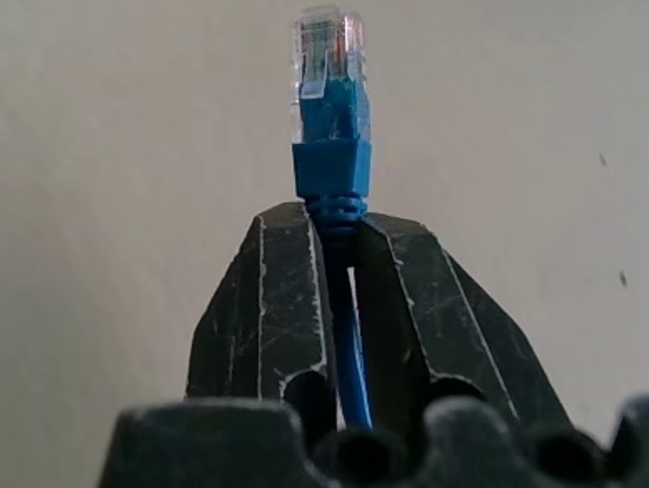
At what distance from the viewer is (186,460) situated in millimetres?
54

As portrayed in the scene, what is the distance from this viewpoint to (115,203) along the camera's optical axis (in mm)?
137

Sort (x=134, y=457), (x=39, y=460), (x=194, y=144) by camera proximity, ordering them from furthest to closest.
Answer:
1. (x=194, y=144)
2. (x=39, y=460)
3. (x=134, y=457)

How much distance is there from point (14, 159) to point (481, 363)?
4.44 inches

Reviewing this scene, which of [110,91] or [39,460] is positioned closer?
[39,460]

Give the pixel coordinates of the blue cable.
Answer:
(331, 132)

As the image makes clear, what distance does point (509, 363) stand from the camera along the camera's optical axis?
0.223 feet

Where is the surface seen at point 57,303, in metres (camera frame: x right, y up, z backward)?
(-0.053, -0.012, -0.129)

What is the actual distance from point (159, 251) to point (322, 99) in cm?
4.9

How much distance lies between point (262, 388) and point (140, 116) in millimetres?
99

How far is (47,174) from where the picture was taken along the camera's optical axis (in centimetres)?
13.8

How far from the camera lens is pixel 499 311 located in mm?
76

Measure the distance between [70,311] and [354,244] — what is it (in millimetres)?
59

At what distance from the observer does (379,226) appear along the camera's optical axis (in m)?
0.10

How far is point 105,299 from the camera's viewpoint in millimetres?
130

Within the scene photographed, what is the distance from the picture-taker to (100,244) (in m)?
0.13

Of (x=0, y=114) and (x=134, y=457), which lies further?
(x=0, y=114)

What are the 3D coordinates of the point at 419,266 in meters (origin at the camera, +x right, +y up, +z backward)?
(0.011, -0.003, -0.081)
